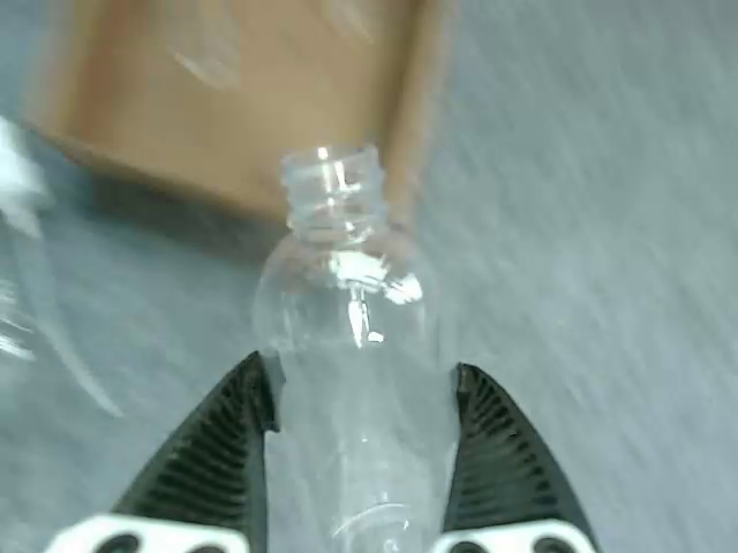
Does the surface at (333, 129) or the surface at (483, 413) sit farther from the camera?
The surface at (333, 129)
Depth-wise, which is further back, the surface at (468, 393) or the surface at (623, 293)?
The surface at (623, 293)
the depth at the surface at (550, 358)?
About 26.5 cm
Quick check: how far is the surface at (550, 358) from the surface at (623, 293)?
About 5.4 cm
How far does the surface at (92, 491) lie from the point of view of this shot?
About 23.2 cm
How distant is the surface at (468, 393) from the surface at (546, 220)?
About 18.5 cm
Distance of the surface at (546, 220) from the lens?
About 27.7 cm
How far off is the surface at (483, 413) from the surface at (333, 129)?
About 19.8 cm
